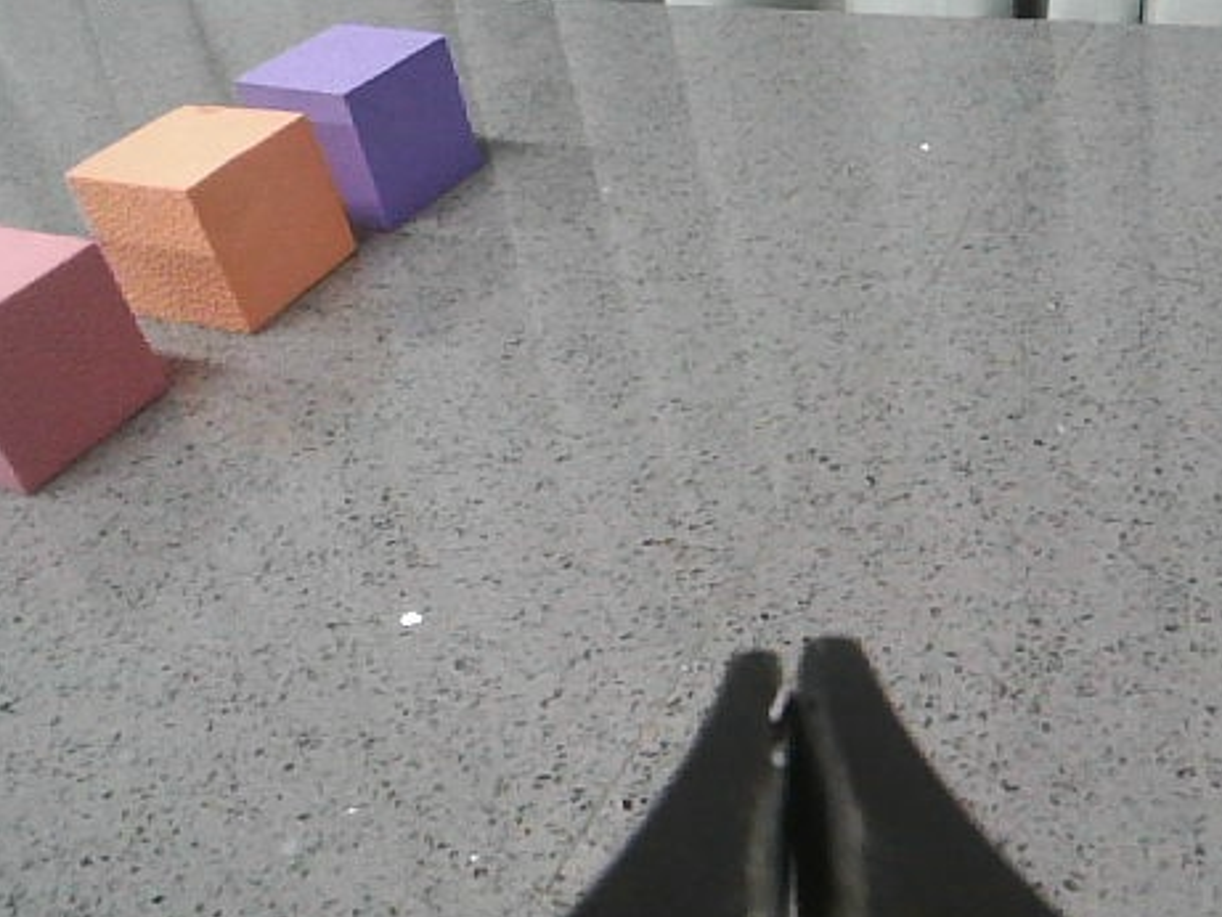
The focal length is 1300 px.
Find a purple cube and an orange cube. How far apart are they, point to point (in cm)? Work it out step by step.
Purple cube: at (377, 88), depth: about 50.6 cm
Orange cube: at (218, 218), depth: about 45.4 cm
Difference in the image plane: about 6.9 cm
Depth difference = 50.6 - 45.4 = 5.2 cm
Total distance = sqrt(difference in the image plane^2 + depth difference^2) = sqrt(6.9^2 + 5.2^2) = 8.6 cm
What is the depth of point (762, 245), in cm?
48.4
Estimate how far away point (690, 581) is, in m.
0.345
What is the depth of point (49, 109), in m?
0.682
